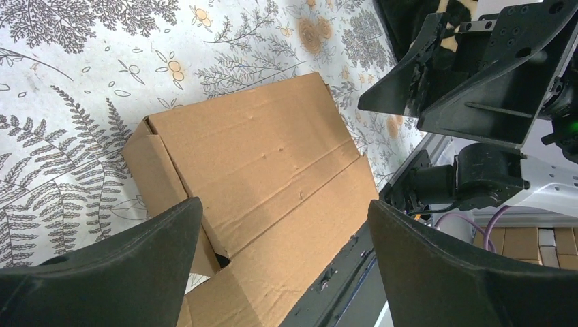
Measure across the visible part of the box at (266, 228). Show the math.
Real size: about 14.3 cm
Edges: (225, 96), (292, 307)
Size in pixels = sqrt((292 - 225)^2 + (307 - 96)^2) = 221 px
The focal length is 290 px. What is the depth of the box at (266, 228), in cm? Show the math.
Distance from the camera = focal length * real size / size in pixels = 290 * 14.3 / 221 = 18.8 cm
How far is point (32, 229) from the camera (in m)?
0.155
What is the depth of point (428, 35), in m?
0.275
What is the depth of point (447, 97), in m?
0.200
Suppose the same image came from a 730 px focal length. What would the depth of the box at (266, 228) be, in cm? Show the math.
Distance from the camera = focal length * real size / size in pixels = 730 * 14.3 / 221 = 47.2 cm
